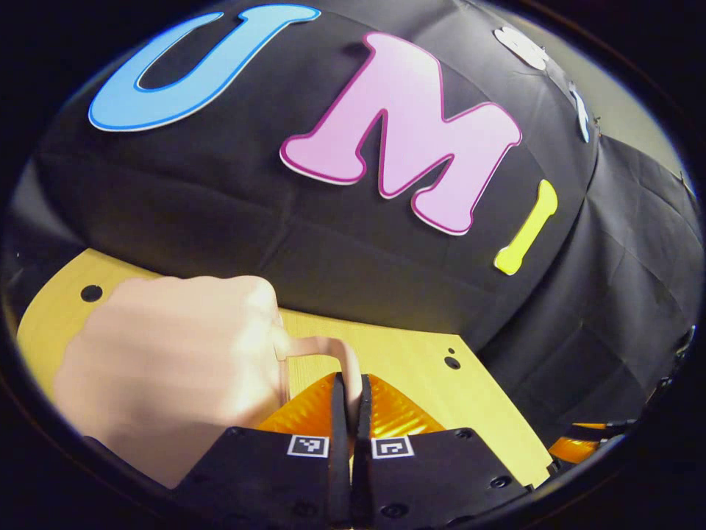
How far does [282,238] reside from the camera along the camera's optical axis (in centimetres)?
36.2

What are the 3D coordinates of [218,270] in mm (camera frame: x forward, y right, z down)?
(388, -248, 10)

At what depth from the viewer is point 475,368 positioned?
61.0cm

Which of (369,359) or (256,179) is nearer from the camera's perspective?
(256,179)

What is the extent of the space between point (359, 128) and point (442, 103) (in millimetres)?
147

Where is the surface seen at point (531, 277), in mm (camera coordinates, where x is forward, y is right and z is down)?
(635, 598, 43)

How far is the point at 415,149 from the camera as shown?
309mm

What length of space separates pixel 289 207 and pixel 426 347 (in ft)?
1.808

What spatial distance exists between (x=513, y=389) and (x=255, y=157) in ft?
4.115

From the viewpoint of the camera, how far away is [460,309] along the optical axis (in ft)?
2.068

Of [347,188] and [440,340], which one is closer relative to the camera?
[347,188]

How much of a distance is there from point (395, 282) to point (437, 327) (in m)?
0.305

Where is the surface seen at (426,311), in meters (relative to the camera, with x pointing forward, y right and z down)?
(0.595, 0.191, 0.137)

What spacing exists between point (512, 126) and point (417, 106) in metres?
0.226

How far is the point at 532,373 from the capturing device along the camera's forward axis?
2.263 ft

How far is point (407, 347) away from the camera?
23.26 inches

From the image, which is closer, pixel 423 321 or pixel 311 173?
pixel 311 173

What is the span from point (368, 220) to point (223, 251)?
0.815ft

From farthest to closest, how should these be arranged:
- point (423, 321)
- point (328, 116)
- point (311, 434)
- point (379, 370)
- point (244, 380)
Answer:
point (423, 321) → point (379, 370) → point (328, 116) → point (244, 380) → point (311, 434)

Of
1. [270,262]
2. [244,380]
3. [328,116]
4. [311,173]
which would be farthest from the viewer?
[270,262]

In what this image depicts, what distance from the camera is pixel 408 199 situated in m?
0.365

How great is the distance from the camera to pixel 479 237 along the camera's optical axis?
464 millimetres

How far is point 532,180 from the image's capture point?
399 mm
